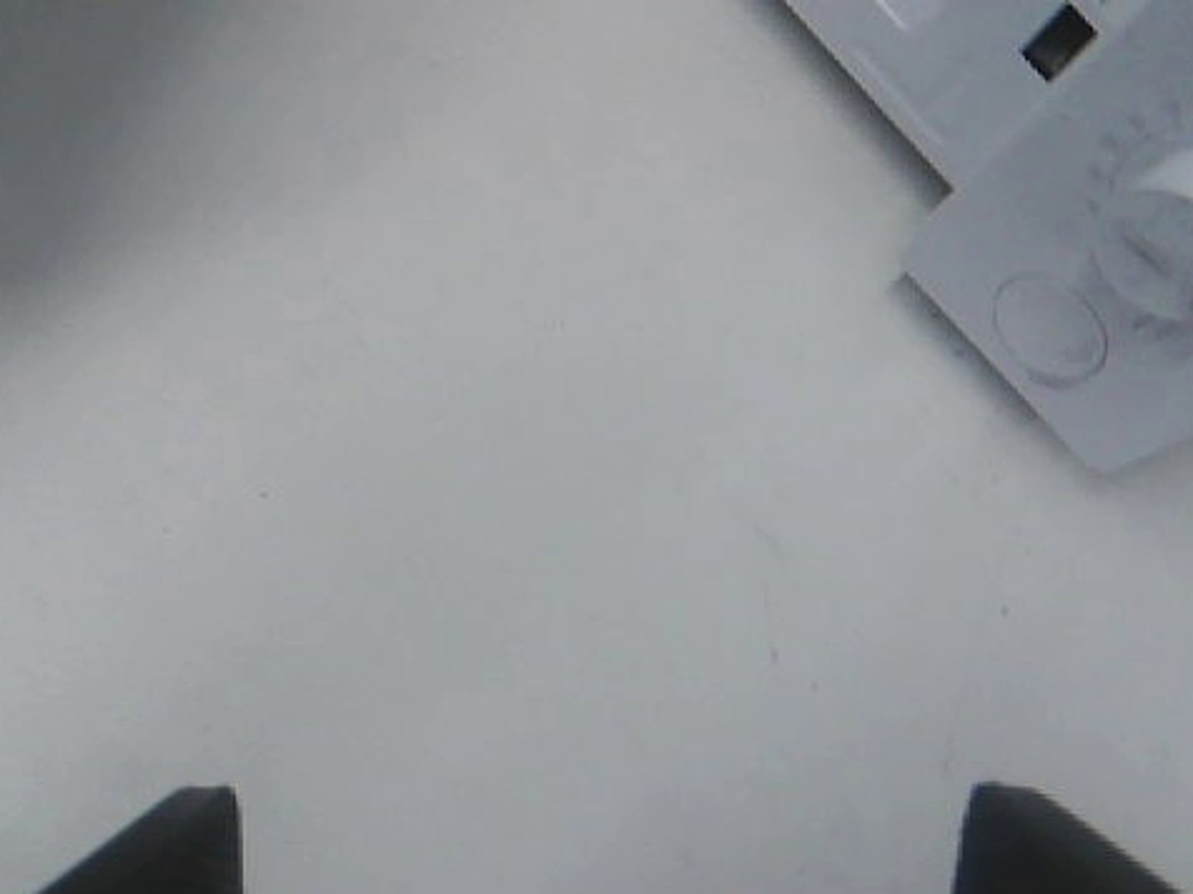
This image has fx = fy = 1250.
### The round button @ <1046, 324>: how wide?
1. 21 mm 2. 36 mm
2.

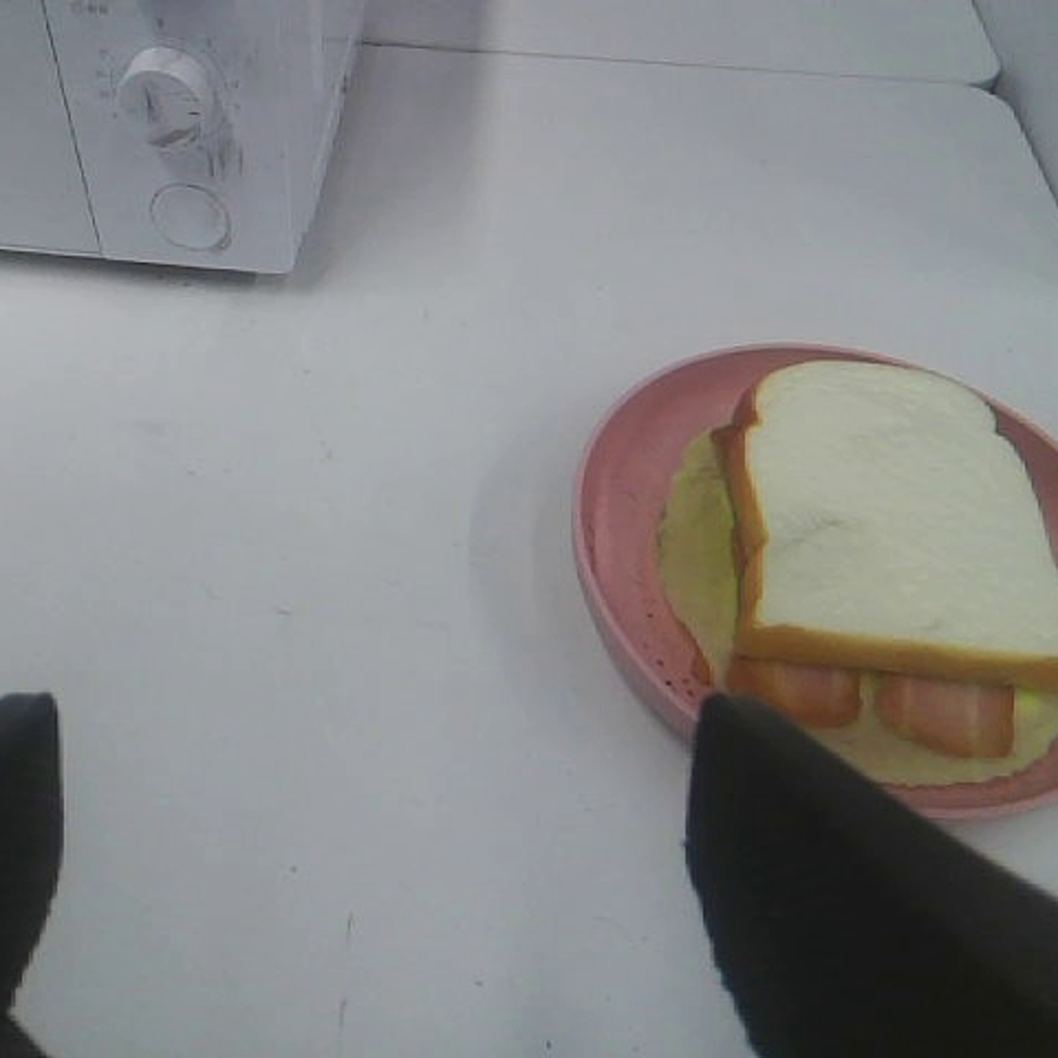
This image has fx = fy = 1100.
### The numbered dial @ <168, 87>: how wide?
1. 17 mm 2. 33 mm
2.

